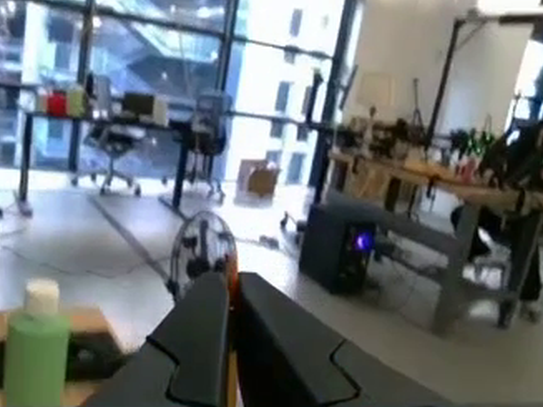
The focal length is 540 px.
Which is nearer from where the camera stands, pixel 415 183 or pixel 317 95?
pixel 415 183

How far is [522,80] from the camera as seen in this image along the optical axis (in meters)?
4.688

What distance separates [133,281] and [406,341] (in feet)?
4.984

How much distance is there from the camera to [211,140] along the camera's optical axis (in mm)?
5060

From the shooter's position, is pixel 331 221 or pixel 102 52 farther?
pixel 102 52

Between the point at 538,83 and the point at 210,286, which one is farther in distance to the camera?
the point at 538,83

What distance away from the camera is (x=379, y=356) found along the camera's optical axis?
109.45 inches

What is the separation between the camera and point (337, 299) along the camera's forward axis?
133.86 inches

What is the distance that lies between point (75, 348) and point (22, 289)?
7.449ft

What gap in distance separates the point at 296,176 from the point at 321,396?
5678 millimetres

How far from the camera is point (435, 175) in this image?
326.0 centimetres

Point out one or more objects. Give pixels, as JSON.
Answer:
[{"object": "thin wooden-handled brush", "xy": [231, 386]}]

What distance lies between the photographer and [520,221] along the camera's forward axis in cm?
347.1

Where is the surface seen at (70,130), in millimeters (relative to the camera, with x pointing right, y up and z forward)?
(-1834, 670, 4725)

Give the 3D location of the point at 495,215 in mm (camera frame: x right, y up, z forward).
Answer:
(1325, -70, 3473)

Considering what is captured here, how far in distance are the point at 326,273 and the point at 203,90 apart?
2449 millimetres

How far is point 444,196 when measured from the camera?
3.576 m

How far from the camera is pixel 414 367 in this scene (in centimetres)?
273.7
